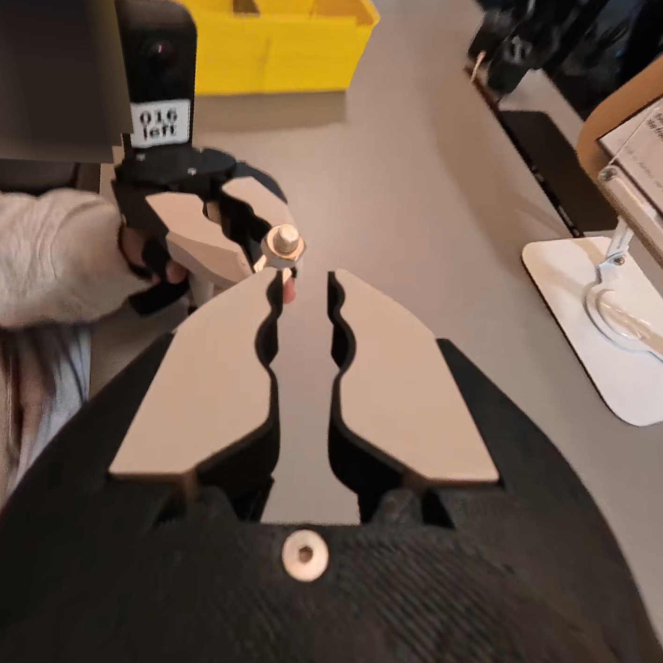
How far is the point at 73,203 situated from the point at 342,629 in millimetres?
349

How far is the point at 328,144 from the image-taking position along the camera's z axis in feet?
1.589

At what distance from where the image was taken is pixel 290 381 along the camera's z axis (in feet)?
1.131

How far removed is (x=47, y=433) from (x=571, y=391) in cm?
51.5

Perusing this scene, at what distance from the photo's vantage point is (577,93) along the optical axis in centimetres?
198.6

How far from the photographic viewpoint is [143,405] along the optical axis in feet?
0.249

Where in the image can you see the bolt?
(286, 236)

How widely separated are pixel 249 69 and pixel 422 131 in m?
0.260

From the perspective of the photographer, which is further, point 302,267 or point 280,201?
point 302,267

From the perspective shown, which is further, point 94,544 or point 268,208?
point 268,208

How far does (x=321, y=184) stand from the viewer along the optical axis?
452 mm

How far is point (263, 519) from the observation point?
0.975 feet

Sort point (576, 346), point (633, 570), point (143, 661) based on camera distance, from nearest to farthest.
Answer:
point (143, 661) → point (633, 570) → point (576, 346)

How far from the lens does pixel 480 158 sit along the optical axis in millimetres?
546

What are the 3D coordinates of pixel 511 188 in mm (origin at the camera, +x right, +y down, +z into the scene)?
(251, -206, 531)

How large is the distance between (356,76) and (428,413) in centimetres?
64.2

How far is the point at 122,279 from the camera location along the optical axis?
28.5 cm

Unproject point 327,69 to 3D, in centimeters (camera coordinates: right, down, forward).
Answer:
(-0.8, -36.9, 49.2)

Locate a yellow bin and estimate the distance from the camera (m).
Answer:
[281, 40], 0.426 m
